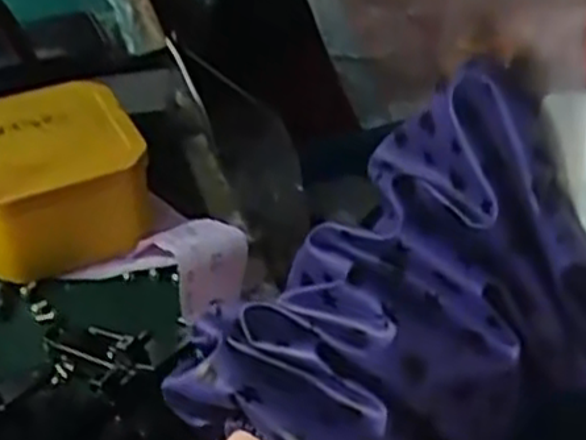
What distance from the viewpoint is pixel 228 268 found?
0.480 meters

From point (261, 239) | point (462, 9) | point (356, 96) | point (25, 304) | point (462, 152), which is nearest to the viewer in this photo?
point (462, 152)

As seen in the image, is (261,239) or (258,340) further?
(261,239)

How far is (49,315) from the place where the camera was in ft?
1.606

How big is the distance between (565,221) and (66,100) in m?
0.353

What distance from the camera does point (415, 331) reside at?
27.3 centimetres

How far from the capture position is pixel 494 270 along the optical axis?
28.7cm

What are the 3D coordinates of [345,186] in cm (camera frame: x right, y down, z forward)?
(6.5, -4.1, 108.1)

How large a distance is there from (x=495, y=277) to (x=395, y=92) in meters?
0.903

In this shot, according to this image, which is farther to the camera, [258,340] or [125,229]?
[125,229]

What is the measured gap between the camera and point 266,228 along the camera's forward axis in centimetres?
86.4

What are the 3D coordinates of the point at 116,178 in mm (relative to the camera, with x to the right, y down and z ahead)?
(-99, -23, 497)

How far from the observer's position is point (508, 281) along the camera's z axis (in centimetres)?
28.9

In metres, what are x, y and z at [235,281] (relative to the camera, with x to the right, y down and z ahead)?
(-0.031, 0.033, 0.479)

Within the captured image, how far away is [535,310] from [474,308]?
0.026 metres

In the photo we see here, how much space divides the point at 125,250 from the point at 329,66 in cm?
72.2

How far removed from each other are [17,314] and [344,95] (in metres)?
0.812

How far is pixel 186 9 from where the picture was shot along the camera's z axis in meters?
1.164

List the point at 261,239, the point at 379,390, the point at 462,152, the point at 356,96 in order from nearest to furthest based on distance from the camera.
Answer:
the point at 379,390 → the point at 462,152 → the point at 261,239 → the point at 356,96

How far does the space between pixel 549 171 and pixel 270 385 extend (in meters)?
0.120

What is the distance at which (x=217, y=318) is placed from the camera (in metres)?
0.306

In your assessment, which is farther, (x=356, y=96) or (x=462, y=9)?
(x=356, y=96)

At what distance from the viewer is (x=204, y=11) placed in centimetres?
114.6
